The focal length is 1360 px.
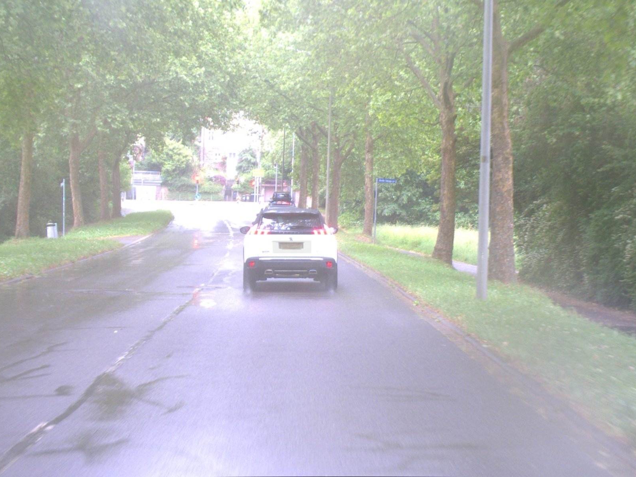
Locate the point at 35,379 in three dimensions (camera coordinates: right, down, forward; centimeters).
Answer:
(-243, 121, 1174)

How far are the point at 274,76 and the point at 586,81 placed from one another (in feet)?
127

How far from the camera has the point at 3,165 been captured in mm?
72156

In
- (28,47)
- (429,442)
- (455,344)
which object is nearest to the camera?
(429,442)

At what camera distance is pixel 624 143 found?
3576 centimetres

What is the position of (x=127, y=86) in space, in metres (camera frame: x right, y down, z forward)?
(-9.30, -7.36, 66.46)

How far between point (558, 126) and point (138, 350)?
28.6 meters

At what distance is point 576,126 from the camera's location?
39.6 m

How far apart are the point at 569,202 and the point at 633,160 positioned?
9.09m

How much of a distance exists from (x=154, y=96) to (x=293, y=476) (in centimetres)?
6410

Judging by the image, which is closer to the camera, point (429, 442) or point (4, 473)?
point (4, 473)

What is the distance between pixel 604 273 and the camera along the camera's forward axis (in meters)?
41.0

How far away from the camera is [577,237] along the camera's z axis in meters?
45.2

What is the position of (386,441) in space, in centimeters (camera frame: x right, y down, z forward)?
(45, 131, 887)

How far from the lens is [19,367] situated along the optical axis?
12.5 meters

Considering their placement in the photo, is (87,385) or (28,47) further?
(28,47)

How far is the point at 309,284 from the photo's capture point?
967 inches

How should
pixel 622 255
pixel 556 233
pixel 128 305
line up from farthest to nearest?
pixel 556 233, pixel 622 255, pixel 128 305

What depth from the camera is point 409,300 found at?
72.0ft

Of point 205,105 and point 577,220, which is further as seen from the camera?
point 205,105

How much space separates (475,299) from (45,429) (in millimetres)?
11547

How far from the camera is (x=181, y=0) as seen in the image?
127 feet

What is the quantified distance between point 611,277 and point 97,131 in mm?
45350
